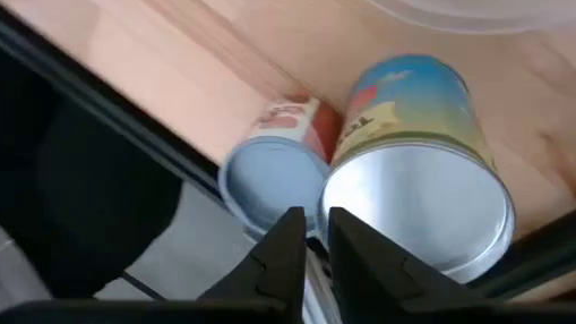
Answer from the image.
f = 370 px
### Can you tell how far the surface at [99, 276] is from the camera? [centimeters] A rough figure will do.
Approximately 54 cm.

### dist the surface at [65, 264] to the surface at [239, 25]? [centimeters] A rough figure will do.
Approximately 47 cm.

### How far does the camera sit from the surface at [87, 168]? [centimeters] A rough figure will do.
Approximately 45 cm.

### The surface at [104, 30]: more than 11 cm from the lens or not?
Yes.

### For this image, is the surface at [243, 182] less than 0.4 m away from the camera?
Yes.

